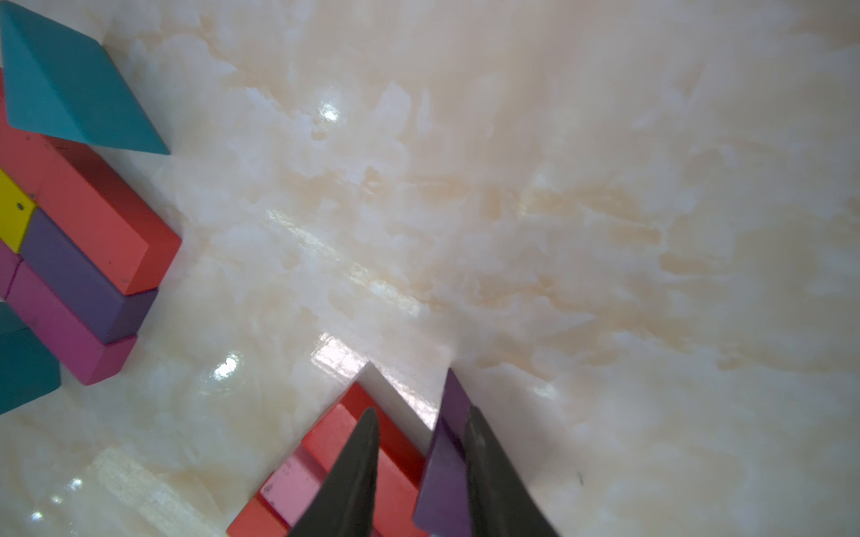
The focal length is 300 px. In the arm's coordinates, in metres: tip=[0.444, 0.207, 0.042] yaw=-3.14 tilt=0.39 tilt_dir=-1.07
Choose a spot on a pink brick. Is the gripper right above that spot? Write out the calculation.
Pink brick: at (94, 360)
Going straight down, the gripper lands at: (436, 378)
Gap right in the image ≈ -0.164 m
Gap up in the image ≈ -0.004 m
Image right, in the arm's axes = (cos(yaw), sin(yaw)) = (cos(-3.14), sin(-3.14)) = (-1.000, -0.002)
Image up, in the arm's axes = (-sin(yaw), cos(yaw)) = (0.002, -1.000)
Move = gap right * image right + gap up * image up = -0.164 * (-1.000, -0.002) + (-0.004) * (0.002, -1.000) = (0.164, 0.004) m
Target = tip + move = (0.444, 0.207) + (0.164, 0.004) = (0.608, 0.211) m
Distance to move = sqrt(0.164^2 + 0.004^2) = 0.164 m
Lined up (within 0.02 m)? 0.164 >= 0.02, so no
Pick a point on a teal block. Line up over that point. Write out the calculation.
Teal block: at (70, 99)
Going straight down, the gripper lands at: (436, 378)
Gap right in the image ≈ -0.128 m
Gap up in the image ≈ 0.100 m
Image right, in the arm's axes = (cos(yaw), sin(yaw)) = (cos(-3.14), sin(-3.14)) = (-1.000, -0.002)
Image up, in the arm's axes = (-sin(yaw), cos(yaw)) = (0.002, -1.000)
Move = gap right * image right + gap up * image up = -0.128 * (-1.000, -0.002) + 0.100 * (0.002, -1.000) = (0.128, -0.100) m
Target = tip + move = (0.444, 0.207) + (0.128, -0.100) = (0.572, 0.107) m
Distance to move = sqrt(0.128^2 + (-0.100)^2) = 0.162 m
Already lined up (within 0.02 m)? 0.162 >= 0.02, so no
